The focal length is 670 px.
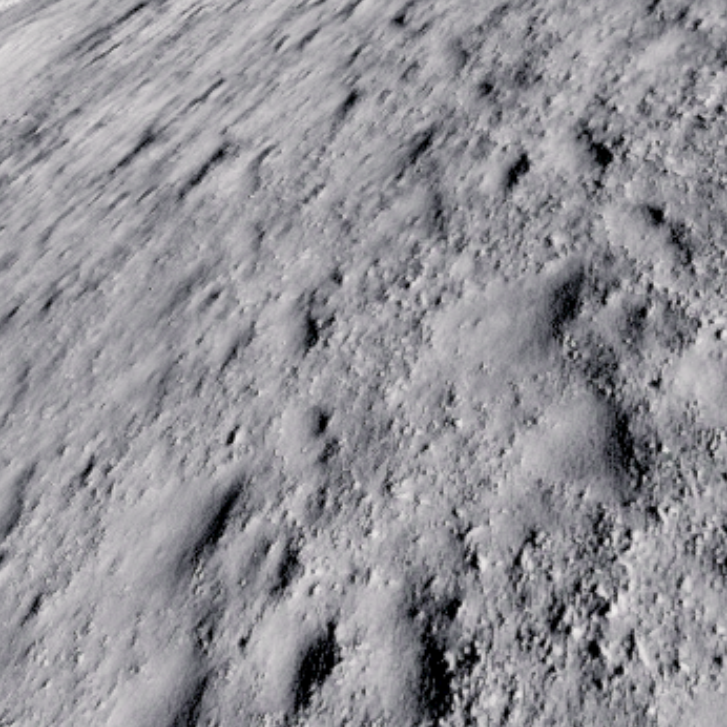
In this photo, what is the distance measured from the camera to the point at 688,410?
5392 millimetres

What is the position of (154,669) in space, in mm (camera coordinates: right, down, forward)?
(-1784, 2590, 6431)

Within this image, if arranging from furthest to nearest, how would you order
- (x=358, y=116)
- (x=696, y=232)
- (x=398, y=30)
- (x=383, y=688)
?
(x=398, y=30), (x=358, y=116), (x=696, y=232), (x=383, y=688)

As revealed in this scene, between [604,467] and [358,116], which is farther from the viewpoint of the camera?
[358,116]

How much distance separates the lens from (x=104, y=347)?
1012cm

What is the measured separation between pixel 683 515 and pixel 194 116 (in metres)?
12.9

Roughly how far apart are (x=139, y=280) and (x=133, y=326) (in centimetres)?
112

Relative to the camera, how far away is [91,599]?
727 centimetres

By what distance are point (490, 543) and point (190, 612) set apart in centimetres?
289

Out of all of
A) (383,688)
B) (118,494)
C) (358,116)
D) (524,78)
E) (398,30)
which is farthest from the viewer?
(398,30)

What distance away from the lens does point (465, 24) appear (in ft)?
37.4

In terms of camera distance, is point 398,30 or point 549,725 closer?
point 549,725

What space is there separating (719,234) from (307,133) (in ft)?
24.4

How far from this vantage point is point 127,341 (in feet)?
32.6

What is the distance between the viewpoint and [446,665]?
17.1 feet

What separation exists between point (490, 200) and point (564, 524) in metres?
4.27

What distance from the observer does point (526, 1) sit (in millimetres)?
10873

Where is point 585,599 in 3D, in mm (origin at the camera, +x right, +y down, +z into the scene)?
(1605, 1652, 4992)

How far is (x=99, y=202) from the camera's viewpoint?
13.6m

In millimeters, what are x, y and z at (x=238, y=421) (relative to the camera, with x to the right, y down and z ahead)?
(-1375, 590, 7839)

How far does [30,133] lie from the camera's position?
744 inches

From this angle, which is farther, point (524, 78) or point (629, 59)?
point (524, 78)

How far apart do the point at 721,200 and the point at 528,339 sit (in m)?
2.45
